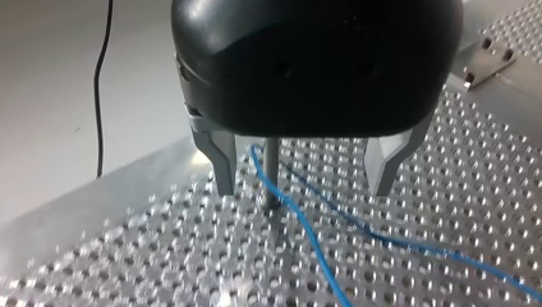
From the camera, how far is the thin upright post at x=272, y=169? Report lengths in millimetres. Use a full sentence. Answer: In camera coordinates, the thin upright post at x=272, y=169 has a depth of 299 mm.
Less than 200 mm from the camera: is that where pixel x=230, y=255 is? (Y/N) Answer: N.
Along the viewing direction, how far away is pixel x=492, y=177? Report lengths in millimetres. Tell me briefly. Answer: Pixel x=492, y=177 lies at roughly 363 mm from the camera.
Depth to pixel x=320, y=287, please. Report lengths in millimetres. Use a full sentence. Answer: The distance between the camera and pixel x=320, y=287 comes out to 291 mm.
